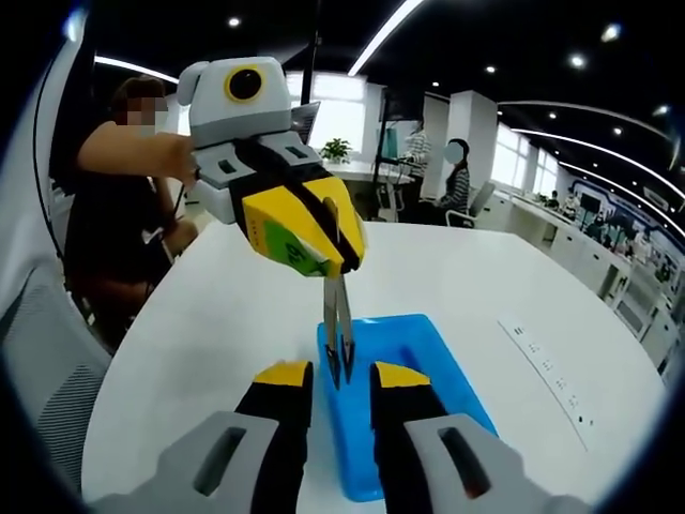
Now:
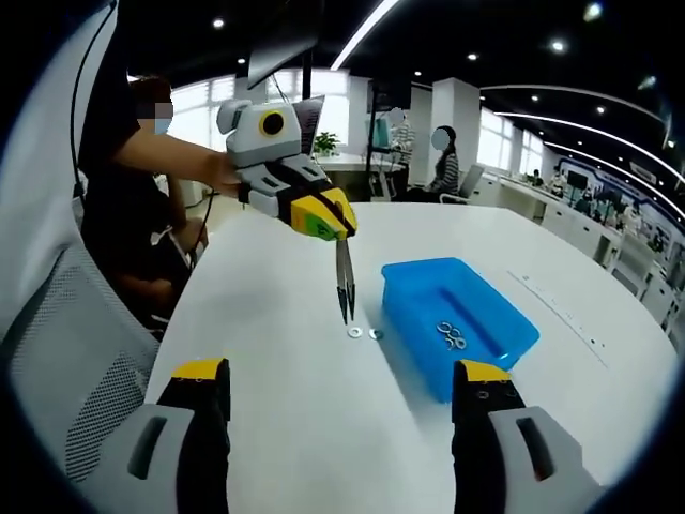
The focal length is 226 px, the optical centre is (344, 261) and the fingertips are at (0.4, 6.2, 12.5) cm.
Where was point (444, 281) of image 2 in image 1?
[408, 340]
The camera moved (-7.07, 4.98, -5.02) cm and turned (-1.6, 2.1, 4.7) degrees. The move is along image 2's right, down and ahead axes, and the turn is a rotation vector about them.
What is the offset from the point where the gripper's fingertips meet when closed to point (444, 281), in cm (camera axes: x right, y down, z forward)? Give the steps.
In image 1: (408, 340)
Lens distortion: too large to triangulate
Estimated depth ~ 29.8 cm
Right of the camera ~ 14.3 cm
Down from the camera ~ 2.8 cm
Offset = (right, down, depth) - fingertips = (14.3, 2.8, 29.8) - (0.4, 6.2, 12.5) = (13.9, -3.4, 17.3) cm
Is that point where the fingertips would close? no
